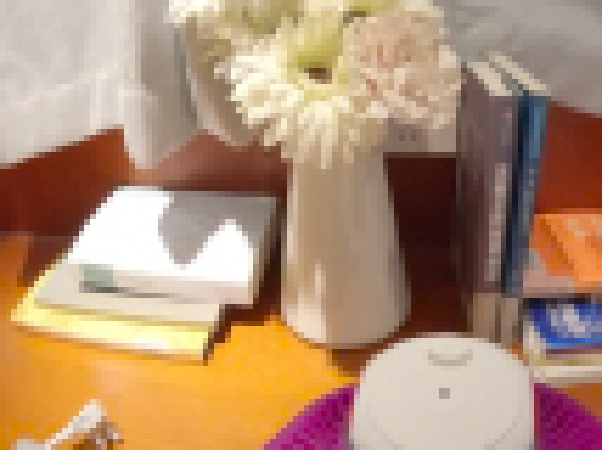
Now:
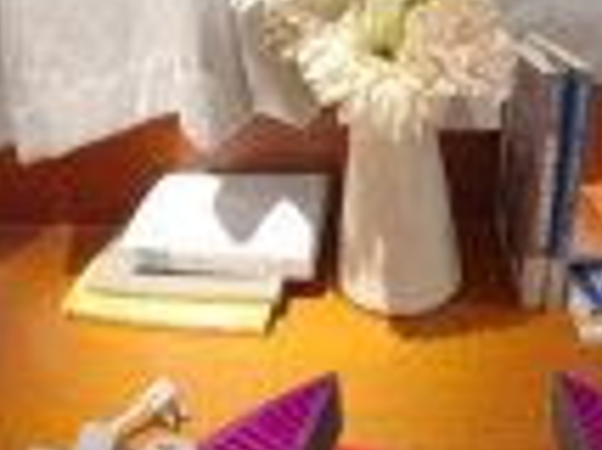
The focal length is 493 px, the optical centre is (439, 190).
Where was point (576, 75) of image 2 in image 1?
[531, 99]
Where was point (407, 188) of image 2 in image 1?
[349, 215]
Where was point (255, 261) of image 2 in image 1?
[195, 284]
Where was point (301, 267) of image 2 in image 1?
[240, 292]
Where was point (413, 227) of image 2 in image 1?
[355, 257]
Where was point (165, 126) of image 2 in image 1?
[116, 139]
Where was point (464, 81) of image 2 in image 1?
[398, 104]
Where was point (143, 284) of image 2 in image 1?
[87, 300]
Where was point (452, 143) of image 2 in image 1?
[402, 167]
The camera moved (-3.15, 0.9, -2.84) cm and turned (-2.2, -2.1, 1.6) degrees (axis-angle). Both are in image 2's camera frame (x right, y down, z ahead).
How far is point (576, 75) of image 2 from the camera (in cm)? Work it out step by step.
Match in image 1: (531, 99)
Lens distortion: too large to triangulate
Estimated depth ≈ 37.7 cm
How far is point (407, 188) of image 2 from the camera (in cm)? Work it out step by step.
Match in image 1: (349, 215)
Lens distortion: small
With the camera's turn undone = (349, 215) rotated by (2.2, 2.1, -1.6) degrees = (368, 198)
Disparity in x = 368 - 407 = -39 px
Pixels from centre = 368 - 439 = -71 px
Depth = (focal length · move right - pixels from centre · move ahead) / disparity = (493 · (-3.15) - (-71) · (-2.84)) / (-39) = (-1552.95 - 201.64) / (-39) = -1754.59 / (-39) = 45.0 cm
